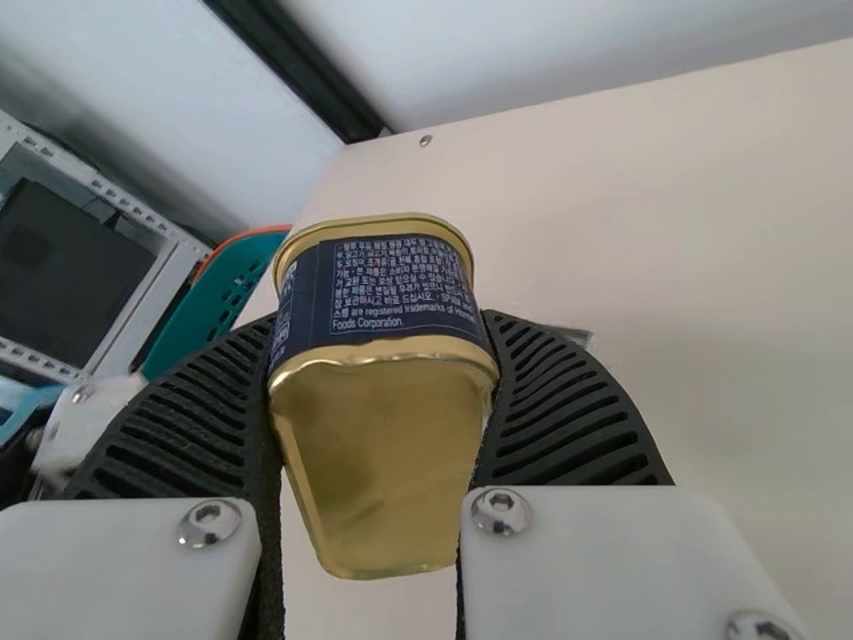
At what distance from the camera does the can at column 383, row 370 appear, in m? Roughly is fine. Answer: Depth: 0.09 metres.
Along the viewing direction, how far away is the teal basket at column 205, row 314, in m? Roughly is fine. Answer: 0.78 metres.
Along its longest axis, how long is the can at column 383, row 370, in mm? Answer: Estimated 85 millimetres.
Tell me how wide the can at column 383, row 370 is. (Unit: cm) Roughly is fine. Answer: I'd put it at 4 centimetres.
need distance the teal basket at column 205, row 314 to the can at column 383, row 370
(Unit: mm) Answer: Roughly 763 millimetres.
